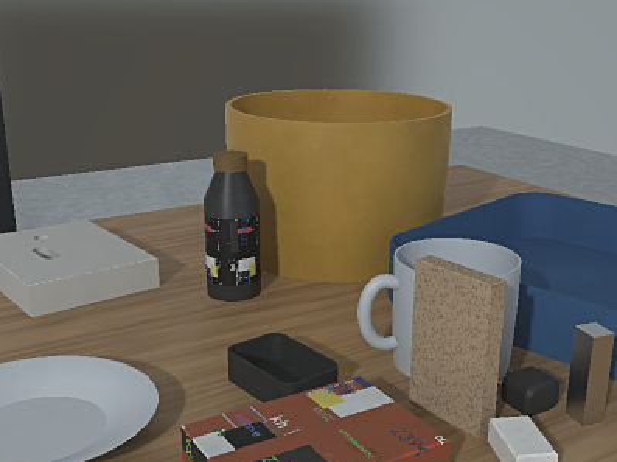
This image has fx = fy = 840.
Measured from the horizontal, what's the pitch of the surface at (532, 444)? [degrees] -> 0°
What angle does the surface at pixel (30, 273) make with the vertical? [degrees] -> 90°
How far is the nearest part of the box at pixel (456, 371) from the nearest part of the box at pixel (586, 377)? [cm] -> 5.9 cm
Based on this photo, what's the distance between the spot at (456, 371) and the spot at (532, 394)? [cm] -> 5.8 cm
